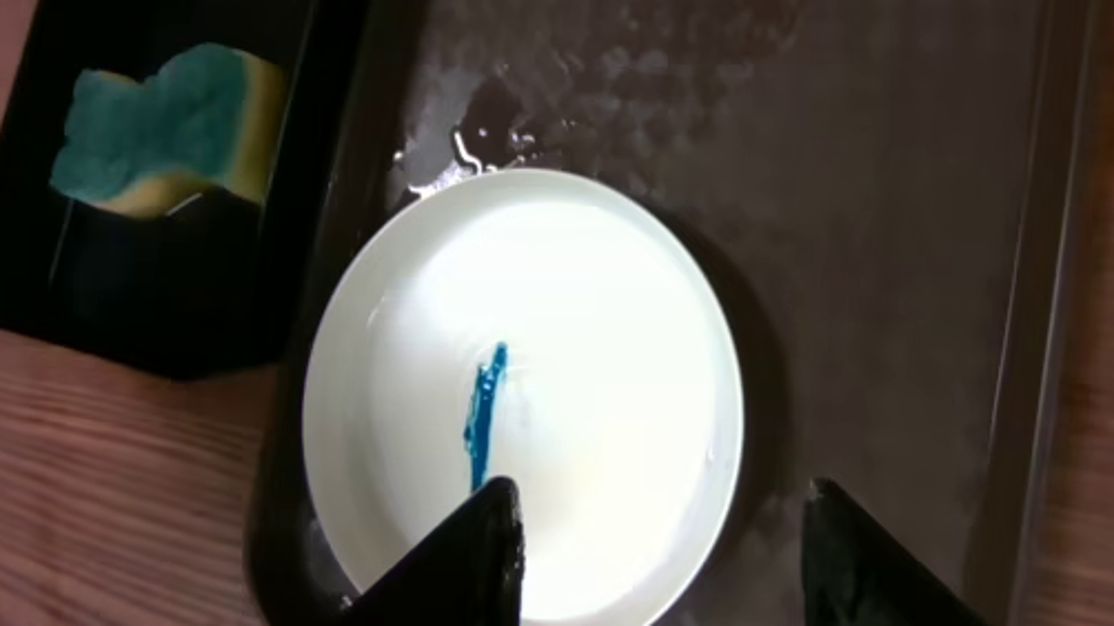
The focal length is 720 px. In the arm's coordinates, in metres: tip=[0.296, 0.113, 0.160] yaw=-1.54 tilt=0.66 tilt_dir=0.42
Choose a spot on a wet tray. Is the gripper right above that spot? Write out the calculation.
Wet tray: pixel (913, 118)
Going straight down, the gripper lands at: (796, 426)
Offset right in the image ≈ 0.044 m
Offset up in the image ≈ 0.111 m
Image right, in the arm's axes = (cos(yaw), sin(yaw)) = (cos(-1.54), sin(-1.54)) = (0.031, -1.000)
Image up, in the arm's axes = (-sin(yaw), cos(yaw)) = (1.000, 0.031)
Move = offset right * image right + offset up * image up = 0.044 * (0.031, -1.000) + 0.111 * (1.000, 0.031) = (0.112, -0.041) m
New position = tip + move = (0.296, 0.113) + (0.112, -0.041) = (0.408, 0.072) m
Distance to move = sqrt(0.112^2 + (-0.041)^2) = 0.119 m
Lined up (within 0.02 m)? 0.119 >= 0.02, so no
